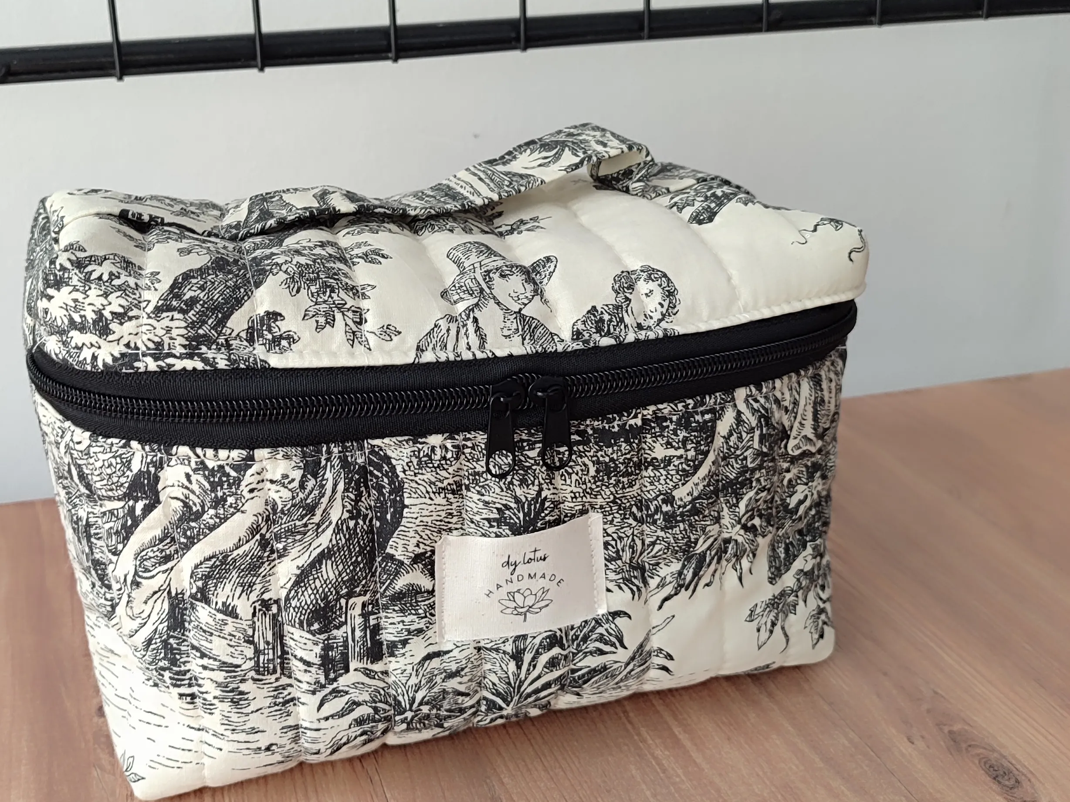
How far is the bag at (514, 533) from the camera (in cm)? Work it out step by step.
Edge pixels: (39, 428), (838, 428)
Real span ≈ 25.4 cm
Apparent span = 838 - 39 = 799 px
Focal length ≈ 1260 px
Distance = focal length * real span / apparent span = 1260 * 25.4 / 799 = 40.1 cm
